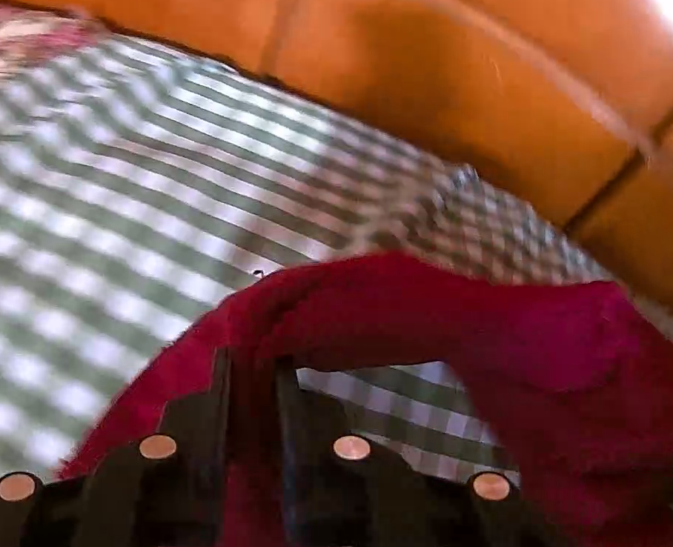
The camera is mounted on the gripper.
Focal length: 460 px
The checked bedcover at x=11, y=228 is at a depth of 21.5 cm.
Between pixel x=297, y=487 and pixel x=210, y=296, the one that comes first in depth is pixel x=297, y=487.
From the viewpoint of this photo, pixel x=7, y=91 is 25.7 cm away.
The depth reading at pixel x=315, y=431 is 8.5 cm.
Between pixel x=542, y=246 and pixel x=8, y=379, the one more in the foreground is pixel x=8, y=379.
